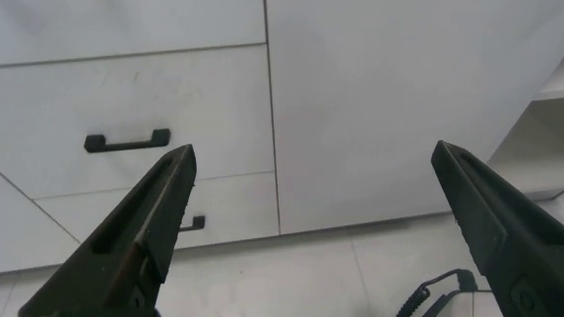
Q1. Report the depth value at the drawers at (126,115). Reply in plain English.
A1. Its depth is about 0.402 metres.

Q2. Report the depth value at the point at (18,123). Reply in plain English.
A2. Its depth is about 0.392 metres.

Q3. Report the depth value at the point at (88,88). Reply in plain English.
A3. Its depth is about 0.367 metres.

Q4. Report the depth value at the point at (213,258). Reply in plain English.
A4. Its depth is about 0.769 metres.

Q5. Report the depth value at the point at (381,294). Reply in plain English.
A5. Its depth is about 0.710 metres.

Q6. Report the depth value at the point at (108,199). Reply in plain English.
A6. Its depth is about 0.520 metres.

